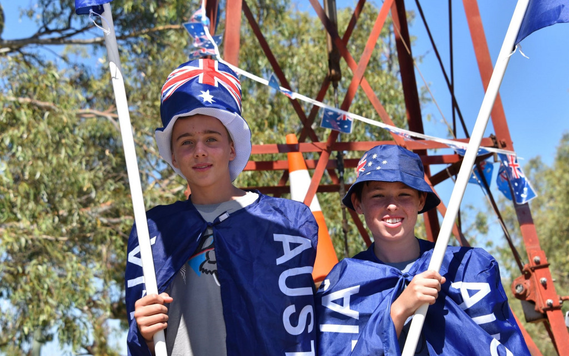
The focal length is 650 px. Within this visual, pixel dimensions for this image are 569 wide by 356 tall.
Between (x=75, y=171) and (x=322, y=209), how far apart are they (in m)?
3.78

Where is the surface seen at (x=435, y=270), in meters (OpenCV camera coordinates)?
(0.51, 0.31, 2.19)

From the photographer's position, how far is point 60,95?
921 centimetres

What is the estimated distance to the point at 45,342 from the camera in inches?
402

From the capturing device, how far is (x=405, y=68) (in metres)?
5.34

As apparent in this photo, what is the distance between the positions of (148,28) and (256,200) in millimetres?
9797

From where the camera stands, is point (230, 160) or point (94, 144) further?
point (94, 144)

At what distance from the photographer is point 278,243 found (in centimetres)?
234

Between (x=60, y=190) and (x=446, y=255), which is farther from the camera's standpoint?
(x=60, y=190)

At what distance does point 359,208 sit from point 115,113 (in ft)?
30.0

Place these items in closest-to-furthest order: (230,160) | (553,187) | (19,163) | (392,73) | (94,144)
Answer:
(230,160)
(19,163)
(94,144)
(392,73)
(553,187)

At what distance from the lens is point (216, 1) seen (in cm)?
503

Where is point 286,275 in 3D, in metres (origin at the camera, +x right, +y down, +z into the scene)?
(0.01, 0.35, 2.31)

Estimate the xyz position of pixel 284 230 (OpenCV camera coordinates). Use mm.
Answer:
(-1, 191, 2377)

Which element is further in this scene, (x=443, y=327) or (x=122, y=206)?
(x=122, y=206)

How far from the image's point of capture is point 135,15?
1146cm

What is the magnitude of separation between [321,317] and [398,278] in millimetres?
323

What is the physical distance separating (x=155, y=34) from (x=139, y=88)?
1036 millimetres

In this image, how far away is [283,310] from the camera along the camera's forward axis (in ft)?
7.38

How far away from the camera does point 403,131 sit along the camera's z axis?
468 centimetres

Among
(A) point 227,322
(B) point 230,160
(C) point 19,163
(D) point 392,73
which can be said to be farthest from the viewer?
(D) point 392,73

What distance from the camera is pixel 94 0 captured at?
230 cm

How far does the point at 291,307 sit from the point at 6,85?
8133 millimetres
